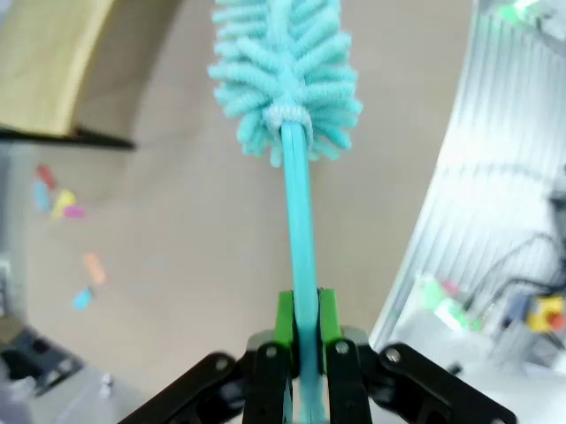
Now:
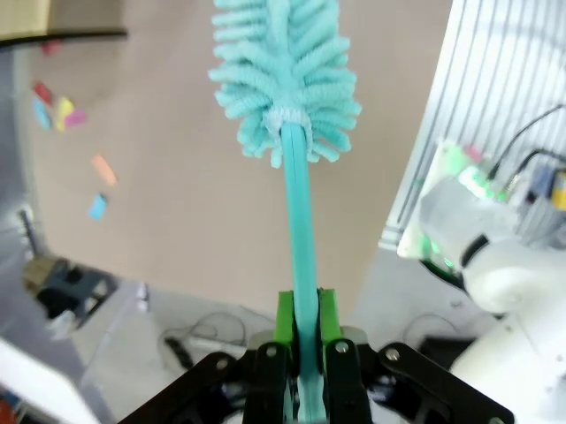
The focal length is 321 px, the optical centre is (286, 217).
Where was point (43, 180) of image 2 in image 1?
[33, 258]
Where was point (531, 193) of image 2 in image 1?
[505, 318]
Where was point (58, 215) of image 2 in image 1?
[42, 295]
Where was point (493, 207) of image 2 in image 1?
[467, 336]
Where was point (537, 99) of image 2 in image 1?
[514, 232]
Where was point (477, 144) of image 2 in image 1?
[453, 278]
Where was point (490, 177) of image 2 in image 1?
[465, 308]
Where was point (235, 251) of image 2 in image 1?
hidden
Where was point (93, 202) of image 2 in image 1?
[79, 293]
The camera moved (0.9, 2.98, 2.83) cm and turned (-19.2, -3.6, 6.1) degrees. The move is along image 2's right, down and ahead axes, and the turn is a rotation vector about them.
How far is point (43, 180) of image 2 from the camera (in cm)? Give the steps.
In image 1: (33, 258)
Lens distortion: too large to triangulate
Depth by eye ~ 45.0 cm
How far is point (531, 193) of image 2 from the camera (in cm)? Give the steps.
In image 1: (505, 318)
Lens distortion: too large to triangulate
Depth by eye ~ 51.9 cm
